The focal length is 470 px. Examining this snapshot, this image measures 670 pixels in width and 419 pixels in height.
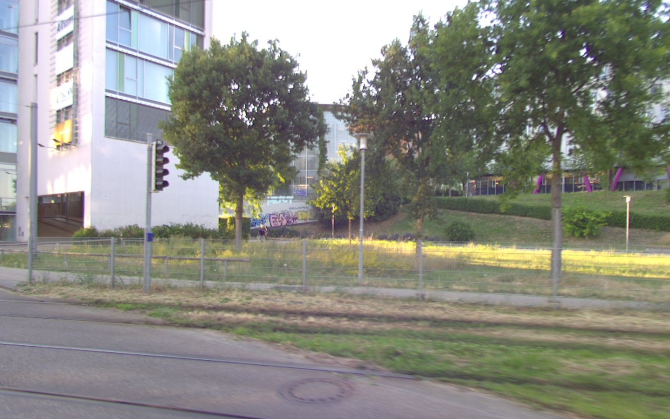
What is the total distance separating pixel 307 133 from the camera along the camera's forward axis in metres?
24.1

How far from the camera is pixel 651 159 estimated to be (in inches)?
537

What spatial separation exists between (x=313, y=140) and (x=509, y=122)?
11915 millimetres

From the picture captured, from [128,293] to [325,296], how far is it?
4604mm

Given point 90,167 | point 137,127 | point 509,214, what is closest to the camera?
point 90,167

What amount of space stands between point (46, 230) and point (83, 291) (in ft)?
119

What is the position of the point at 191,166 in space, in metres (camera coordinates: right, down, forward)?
(-7.57, -2.19, 24.71)

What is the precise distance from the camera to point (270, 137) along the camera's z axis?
22.9 m

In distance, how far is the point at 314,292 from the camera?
10.4 m

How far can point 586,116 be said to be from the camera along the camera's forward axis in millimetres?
12458

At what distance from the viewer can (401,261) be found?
17338 mm

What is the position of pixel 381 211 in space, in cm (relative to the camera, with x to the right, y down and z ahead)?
(607, 28, 6076)

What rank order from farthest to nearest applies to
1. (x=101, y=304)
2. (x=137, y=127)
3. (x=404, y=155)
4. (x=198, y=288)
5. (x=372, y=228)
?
(x=372, y=228)
(x=137, y=127)
(x=404, y=155)
(x=198, y=288)
(x=101, y=304)

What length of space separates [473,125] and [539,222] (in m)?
38.7

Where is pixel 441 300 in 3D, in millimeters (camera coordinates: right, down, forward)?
(2180, 1805, 9446)

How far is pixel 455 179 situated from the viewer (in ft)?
62.3

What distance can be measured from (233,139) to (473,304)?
16.5 metres

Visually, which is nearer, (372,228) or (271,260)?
(271,260)

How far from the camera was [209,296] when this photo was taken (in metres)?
10.2

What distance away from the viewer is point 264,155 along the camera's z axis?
75.4 feet

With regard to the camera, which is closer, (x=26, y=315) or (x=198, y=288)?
(x=26, y=315)

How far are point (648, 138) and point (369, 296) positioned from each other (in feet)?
30.9

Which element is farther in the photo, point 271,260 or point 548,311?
point 271,260
